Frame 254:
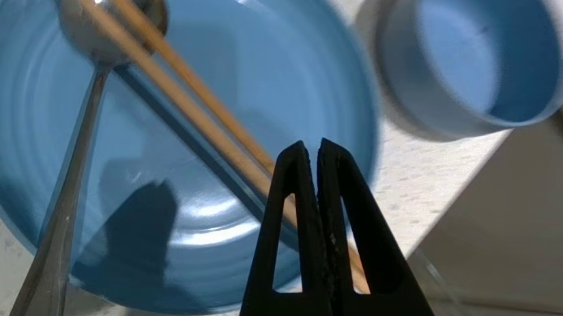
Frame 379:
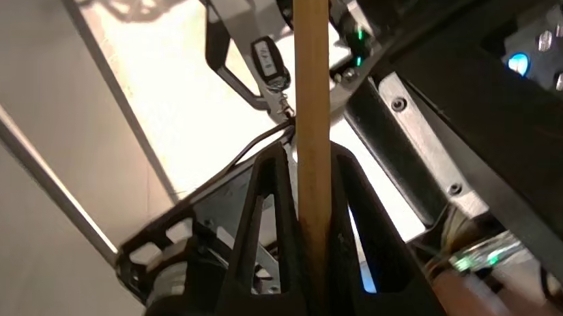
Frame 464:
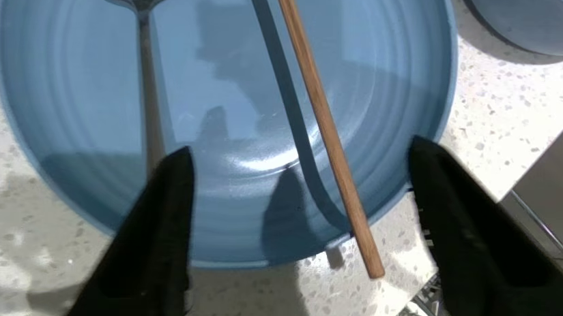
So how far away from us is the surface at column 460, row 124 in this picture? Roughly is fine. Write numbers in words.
Twenty-five centimetres.
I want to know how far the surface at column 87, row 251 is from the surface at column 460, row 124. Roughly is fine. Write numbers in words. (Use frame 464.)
Twenty-one centimetres.
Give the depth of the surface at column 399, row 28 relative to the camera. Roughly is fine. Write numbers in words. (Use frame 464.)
Twenty-three centimetres.
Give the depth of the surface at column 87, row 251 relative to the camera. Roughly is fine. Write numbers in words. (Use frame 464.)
Twenty-one centimetres.
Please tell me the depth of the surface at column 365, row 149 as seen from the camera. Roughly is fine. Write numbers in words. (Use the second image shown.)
Thirty-six centimetres.
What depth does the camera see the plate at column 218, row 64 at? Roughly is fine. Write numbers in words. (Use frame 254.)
Twenty-seven centimetres.
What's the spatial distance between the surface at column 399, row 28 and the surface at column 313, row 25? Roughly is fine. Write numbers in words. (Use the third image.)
Five centimetres.
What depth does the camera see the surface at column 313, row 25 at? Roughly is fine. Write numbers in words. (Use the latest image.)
Twenty-four centimetres.
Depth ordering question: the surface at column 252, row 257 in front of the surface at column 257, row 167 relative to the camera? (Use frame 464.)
Yep.
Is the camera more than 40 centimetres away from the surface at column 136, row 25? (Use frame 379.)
Yep.
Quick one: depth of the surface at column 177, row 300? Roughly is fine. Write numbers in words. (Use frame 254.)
Twenty-one centimetres.
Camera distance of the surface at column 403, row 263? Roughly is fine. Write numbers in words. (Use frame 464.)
Twenty-three centimetres.
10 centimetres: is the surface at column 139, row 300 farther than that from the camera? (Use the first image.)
Yep.
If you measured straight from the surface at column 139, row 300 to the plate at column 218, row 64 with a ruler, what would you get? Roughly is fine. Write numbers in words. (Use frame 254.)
Fourteen centimetres.
